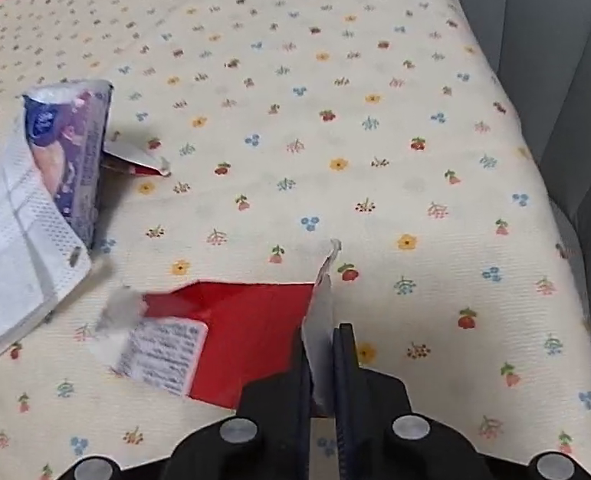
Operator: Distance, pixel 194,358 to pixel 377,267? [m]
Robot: approximately 0.074 meters
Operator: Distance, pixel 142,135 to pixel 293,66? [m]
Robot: approximately 0.092 meters
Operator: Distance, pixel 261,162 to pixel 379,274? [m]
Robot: approximately 0.079 meters
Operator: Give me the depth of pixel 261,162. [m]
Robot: approximately 0.212 meters
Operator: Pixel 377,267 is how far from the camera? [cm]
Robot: approximately 17.2 centimeters
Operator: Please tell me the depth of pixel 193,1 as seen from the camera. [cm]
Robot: approximately 32.3 centimeters
